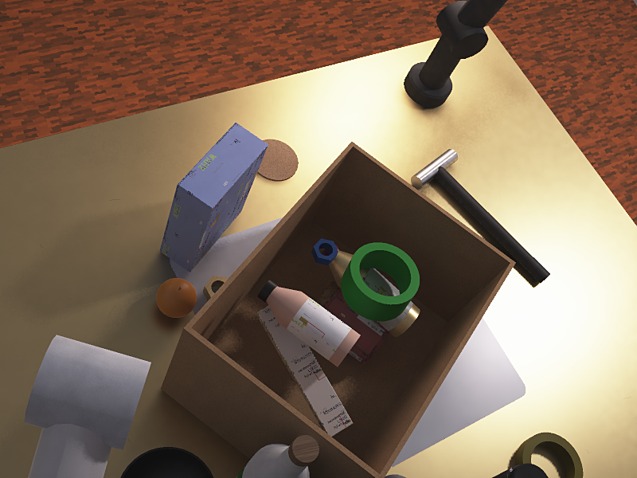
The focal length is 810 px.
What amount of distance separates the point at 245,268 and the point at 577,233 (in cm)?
76.7

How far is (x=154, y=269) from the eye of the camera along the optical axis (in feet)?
4.132

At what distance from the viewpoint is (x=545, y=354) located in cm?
139.4

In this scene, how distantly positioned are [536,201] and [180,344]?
0.826 m

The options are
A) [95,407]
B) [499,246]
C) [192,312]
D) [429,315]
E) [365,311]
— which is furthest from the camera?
[499,246]

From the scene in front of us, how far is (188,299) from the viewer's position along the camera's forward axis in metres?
1.195

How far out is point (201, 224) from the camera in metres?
1.156

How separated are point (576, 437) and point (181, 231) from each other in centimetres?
72.1

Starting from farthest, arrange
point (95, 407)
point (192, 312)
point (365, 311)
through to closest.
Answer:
point (192, 312)
point (365, 311)
point (95, 407)

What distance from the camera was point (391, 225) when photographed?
1278 mm

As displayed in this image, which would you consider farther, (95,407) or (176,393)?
(176,393)

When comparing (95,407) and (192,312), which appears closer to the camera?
(95,407)

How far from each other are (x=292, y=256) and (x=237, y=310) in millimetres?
140

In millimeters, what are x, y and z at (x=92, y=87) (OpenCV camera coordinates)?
(-704, -473, 2537)

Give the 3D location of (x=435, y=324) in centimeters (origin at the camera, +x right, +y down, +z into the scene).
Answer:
(19.6, 14.3, 135.5)

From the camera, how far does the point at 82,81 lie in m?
2.536

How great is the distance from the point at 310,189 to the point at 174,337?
0.305 metres

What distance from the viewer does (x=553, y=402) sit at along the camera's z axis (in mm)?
1352

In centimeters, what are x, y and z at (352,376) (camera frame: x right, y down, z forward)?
(5.3, 21.3, 126.4)

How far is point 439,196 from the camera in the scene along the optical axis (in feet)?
4.919

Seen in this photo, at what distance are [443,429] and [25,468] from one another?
61.3 cm

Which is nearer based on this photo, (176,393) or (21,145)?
(176,393)

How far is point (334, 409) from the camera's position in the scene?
43.73 inches
